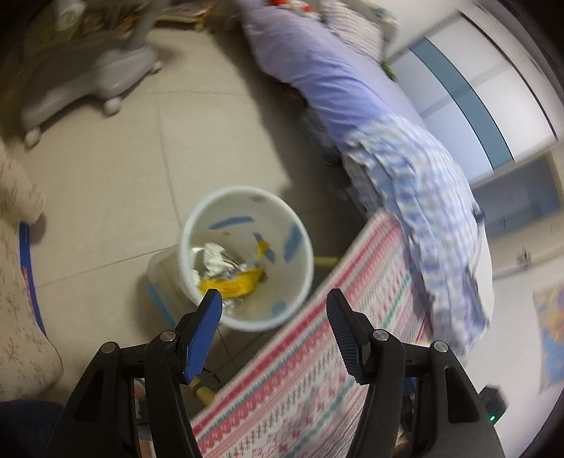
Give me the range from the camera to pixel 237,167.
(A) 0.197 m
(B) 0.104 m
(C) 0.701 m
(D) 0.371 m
C
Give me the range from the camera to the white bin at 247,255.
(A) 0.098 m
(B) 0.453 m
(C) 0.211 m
B
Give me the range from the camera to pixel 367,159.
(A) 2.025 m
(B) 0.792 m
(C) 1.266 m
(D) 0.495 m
D
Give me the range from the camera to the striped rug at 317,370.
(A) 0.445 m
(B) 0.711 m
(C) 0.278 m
C
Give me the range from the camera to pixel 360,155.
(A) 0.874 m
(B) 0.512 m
B
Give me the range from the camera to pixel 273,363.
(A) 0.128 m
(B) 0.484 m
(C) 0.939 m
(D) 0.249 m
D
